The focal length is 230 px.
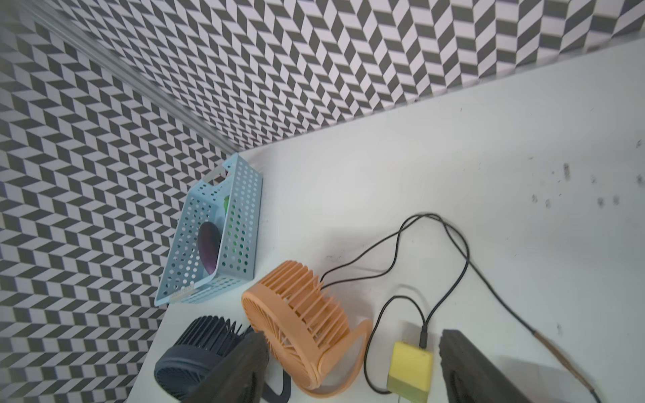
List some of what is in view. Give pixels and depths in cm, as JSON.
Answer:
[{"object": "orange desk fan", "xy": [296, 321], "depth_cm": 21.9}, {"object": "dark blue desk fan", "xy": [195, 348], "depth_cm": 26.6}, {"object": "yellow plug", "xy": [410, 371], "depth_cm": 22.3}]

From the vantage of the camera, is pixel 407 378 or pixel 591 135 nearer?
pixel 407 378

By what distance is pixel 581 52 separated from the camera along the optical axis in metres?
0.289

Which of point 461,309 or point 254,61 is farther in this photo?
point 254,61

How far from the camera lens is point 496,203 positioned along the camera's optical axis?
0.885 feet

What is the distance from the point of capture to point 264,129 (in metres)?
0.584

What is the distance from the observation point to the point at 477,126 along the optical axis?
0.325 metres

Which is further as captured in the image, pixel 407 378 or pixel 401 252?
pixel 401 252

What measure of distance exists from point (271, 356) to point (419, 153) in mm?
369

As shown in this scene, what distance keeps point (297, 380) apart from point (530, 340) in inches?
9.39

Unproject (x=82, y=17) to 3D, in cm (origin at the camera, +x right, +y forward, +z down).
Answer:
(-48.1, 43.1, -34.0)

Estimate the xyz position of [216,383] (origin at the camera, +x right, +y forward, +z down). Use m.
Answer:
(-0.034, 0.064, 0.047)

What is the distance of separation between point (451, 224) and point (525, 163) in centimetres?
10.8

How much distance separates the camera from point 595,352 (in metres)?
0.186

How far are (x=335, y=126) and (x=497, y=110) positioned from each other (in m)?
0.293

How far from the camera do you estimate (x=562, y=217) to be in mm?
233

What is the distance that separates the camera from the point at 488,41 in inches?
11.94

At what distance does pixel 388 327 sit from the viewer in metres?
0.277
